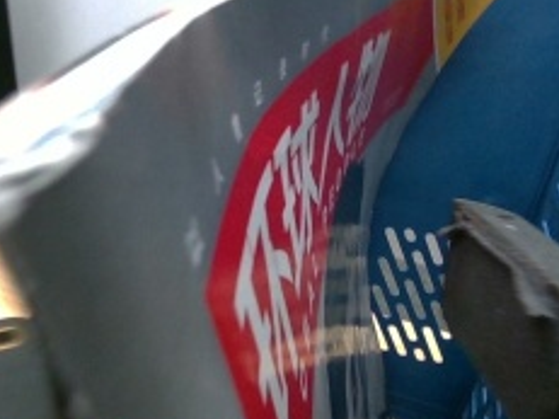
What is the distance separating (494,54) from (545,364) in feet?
0.579

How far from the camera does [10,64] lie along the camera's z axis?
1.360 m

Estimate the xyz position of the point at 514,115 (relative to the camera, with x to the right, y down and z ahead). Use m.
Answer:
(0.101, -0.041, 0.228)

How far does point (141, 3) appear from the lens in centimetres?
142.1

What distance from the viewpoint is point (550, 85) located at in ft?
0.716

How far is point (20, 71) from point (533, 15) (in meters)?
1.748

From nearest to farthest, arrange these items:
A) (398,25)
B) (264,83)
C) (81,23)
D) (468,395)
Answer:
(264,83), (398,25), (468,395), (81,23)

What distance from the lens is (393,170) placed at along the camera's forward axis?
0.256m

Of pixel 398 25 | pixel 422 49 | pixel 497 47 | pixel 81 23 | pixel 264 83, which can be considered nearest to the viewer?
pixel 264 83

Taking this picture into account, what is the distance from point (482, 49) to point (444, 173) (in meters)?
0.058

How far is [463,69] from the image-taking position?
22.6 cm

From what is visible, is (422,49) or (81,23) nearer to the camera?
(422,49)

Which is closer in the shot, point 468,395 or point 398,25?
point 398,25

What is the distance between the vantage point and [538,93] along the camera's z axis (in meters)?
0.221

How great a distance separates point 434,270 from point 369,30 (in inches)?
7.30

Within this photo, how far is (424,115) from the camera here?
0.239 meters

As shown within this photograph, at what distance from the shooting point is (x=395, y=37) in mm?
148

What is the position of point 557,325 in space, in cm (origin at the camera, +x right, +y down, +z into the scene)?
(3.8, 1.6, 7.3)

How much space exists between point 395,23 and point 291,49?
75 mm

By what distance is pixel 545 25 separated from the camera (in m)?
0.210

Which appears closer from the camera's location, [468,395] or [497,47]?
[497,47]

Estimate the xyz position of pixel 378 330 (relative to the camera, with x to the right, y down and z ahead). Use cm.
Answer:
(5.7, 7.0, 30.8)
